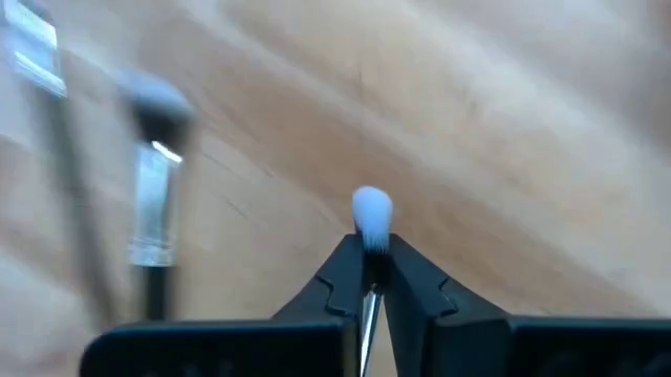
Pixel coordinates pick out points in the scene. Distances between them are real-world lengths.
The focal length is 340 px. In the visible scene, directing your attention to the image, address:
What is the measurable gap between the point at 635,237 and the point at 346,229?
12.4cm

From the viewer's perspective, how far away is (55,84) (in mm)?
130

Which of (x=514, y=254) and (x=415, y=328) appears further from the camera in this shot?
(x=514, y=254)

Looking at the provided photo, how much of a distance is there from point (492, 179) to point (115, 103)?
153mm

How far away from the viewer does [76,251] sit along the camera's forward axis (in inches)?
5.29

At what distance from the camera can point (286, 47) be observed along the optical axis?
133 mm

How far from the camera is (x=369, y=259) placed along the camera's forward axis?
0.318ft

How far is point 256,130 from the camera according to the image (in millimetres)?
135

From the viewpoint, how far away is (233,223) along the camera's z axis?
137 mm

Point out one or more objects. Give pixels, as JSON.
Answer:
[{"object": "pale-tipped makeup brush", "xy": [371, 213]}]

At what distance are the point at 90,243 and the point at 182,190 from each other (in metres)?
0.043

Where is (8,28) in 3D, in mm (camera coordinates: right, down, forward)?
(-125, -60, 127)

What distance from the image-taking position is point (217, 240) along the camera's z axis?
13.7 cm

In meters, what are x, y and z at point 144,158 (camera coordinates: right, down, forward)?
(-0.078, -0.012, 0.133)

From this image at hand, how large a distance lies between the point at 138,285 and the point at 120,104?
0.237 ft

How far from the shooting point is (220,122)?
0.439 ft
